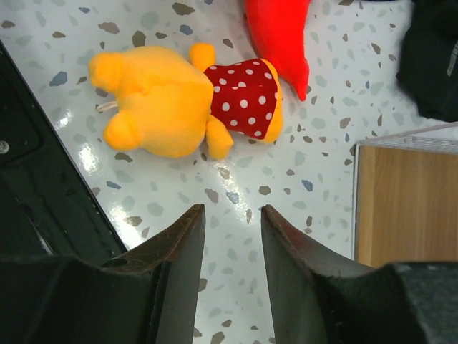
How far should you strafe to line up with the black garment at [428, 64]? 27.9 cm right
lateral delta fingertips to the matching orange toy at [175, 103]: 5.2 cm left
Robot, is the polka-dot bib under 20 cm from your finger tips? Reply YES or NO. YES
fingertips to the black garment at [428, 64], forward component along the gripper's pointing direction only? about 29.7 cm
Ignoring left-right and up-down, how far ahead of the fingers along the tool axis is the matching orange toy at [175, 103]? about 13.2 cm
